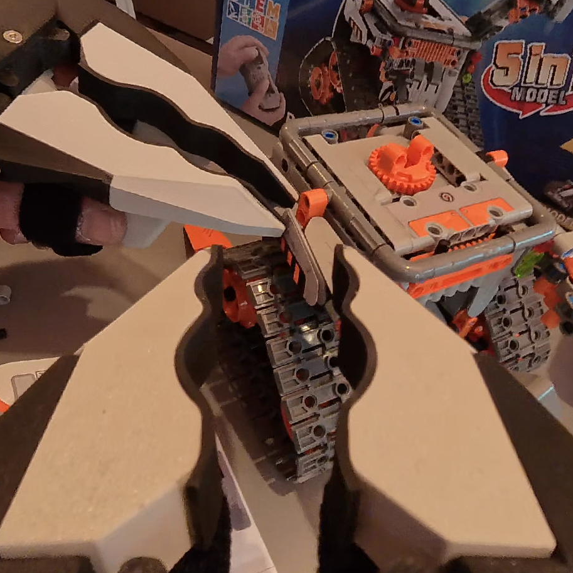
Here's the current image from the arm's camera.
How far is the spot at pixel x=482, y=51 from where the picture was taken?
approx. 300 millimetres

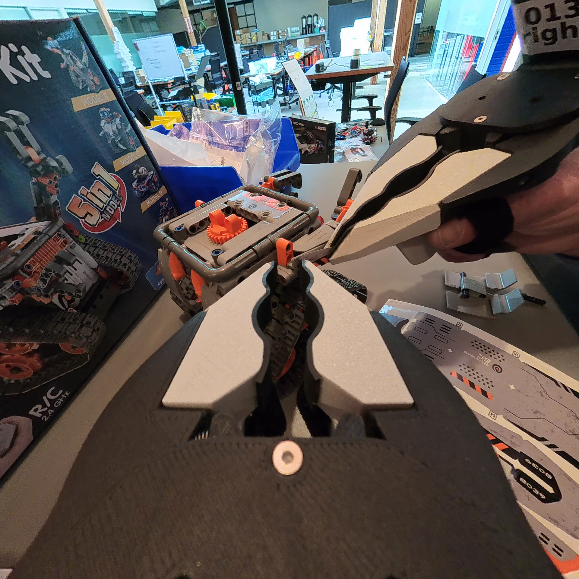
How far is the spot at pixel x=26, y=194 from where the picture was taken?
approx. 173 millimetres

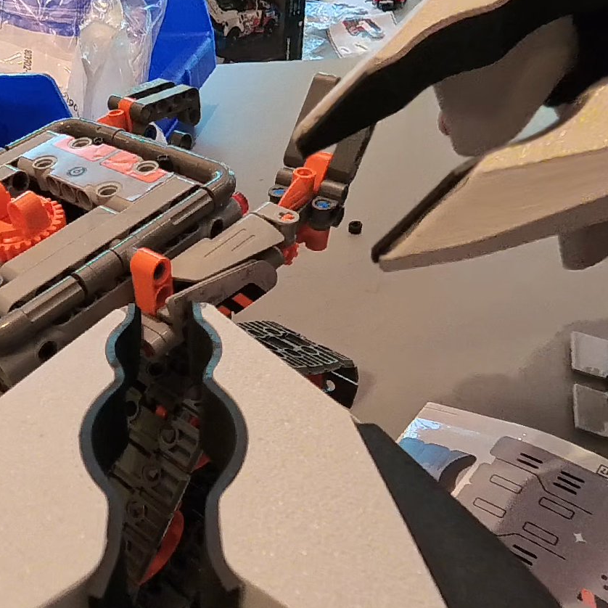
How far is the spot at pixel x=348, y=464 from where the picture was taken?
approx. 88 millimetres

